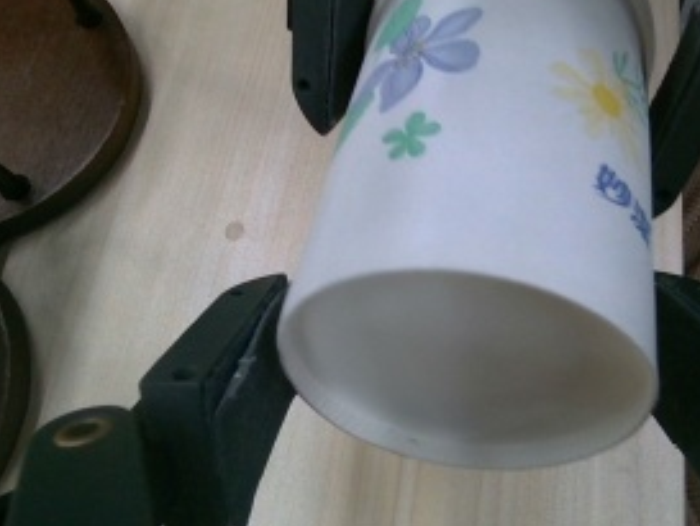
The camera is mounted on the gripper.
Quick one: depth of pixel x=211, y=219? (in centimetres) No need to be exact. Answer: approximately 18 centimetres
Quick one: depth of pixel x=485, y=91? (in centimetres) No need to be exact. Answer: approximately 8 centimetres
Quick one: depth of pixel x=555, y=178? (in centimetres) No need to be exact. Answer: approximately 7 centimetres
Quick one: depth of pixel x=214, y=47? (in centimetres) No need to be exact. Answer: approximately 21 centimetres
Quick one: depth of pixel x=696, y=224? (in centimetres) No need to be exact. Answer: approximately 26 centimetres
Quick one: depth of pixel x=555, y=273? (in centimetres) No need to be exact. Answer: approximately 6 centimetres
